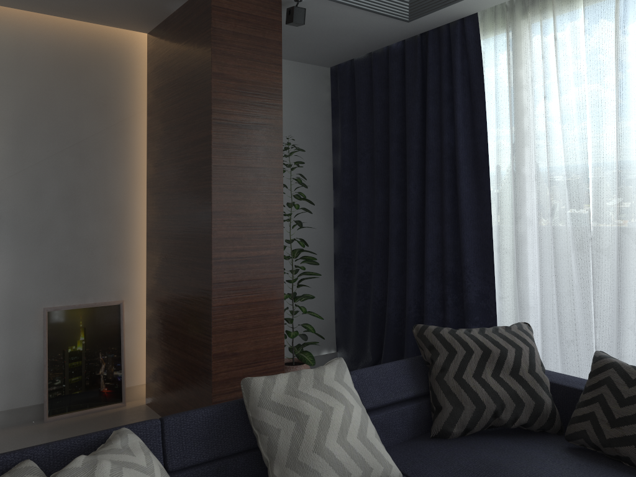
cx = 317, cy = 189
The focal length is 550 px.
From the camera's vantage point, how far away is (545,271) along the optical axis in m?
3.21

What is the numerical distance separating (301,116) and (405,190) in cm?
112

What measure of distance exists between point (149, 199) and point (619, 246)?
2852 millimetres

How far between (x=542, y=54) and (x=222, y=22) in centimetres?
186

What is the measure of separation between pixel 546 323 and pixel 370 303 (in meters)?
1.46

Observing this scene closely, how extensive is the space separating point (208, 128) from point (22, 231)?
57.5 inches

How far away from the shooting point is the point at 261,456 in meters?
1.93

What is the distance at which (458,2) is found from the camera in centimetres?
335

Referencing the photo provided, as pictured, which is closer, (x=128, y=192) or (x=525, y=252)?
(x=525, y=252)

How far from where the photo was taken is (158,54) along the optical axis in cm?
366

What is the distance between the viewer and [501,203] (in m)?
3.46

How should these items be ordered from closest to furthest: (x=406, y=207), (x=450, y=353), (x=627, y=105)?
(x=450, y=353), (x=627, y=105), (x=406, y=207)

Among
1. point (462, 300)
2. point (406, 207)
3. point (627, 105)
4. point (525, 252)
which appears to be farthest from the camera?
point (406, 207)

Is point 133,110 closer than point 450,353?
No

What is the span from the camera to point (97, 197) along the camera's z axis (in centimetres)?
372

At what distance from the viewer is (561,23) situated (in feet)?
10.4

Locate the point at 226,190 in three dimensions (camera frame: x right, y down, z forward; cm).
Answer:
(-50, 0, 300)

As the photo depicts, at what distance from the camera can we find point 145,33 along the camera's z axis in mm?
3964

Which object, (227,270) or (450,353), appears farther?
(227,270)

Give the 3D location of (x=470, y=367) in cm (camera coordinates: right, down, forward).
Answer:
(67, 78, 240)

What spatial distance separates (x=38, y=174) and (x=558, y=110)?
3.22 meters

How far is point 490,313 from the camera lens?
11.3ft

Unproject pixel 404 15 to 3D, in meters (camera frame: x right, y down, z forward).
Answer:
(0.56, -1.13, 3.55)
